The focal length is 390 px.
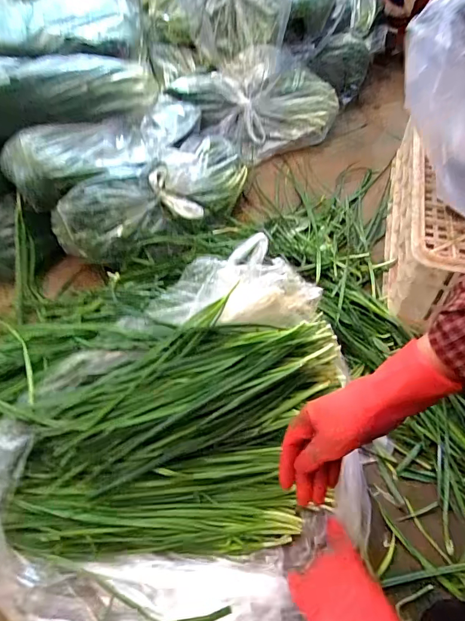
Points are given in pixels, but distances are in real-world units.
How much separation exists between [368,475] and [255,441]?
17.1 cm

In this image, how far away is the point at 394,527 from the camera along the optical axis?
1.688 ft

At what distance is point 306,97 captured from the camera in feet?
3.332

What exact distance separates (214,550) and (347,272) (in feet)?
1.653

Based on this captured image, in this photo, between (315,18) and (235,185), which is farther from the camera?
(315,18)

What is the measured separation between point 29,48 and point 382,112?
2.972 ft

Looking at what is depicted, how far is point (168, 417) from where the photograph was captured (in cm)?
52.5

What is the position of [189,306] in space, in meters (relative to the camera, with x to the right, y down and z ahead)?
(-0.066, -0.007, 0.599)

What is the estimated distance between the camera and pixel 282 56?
3.343ft

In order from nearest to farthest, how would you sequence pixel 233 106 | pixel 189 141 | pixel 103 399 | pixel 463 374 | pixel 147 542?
pixel 463 374
pixel 147 542
pixel 103 399
pixel 189 141
pixel 233 106

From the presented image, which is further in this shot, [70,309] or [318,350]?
[70,309]

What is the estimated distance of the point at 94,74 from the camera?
770 millimetres

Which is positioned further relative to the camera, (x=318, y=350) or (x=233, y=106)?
(x=233, y=106)

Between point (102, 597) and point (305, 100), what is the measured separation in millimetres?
1100

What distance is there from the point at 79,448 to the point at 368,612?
15.57 inches

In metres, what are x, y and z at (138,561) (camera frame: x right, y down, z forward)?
(-0.120, 0.322, 0.500)

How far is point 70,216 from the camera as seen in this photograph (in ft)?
2.319

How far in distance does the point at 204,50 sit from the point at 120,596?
119.6 cm

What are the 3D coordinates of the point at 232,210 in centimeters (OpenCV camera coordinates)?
(0.1, -22.3, 86.9)

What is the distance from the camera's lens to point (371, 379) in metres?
0.375

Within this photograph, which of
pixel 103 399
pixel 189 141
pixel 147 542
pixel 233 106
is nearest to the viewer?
pixel 147 542

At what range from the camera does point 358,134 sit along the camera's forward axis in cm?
105.8

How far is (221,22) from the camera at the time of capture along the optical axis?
1006mm
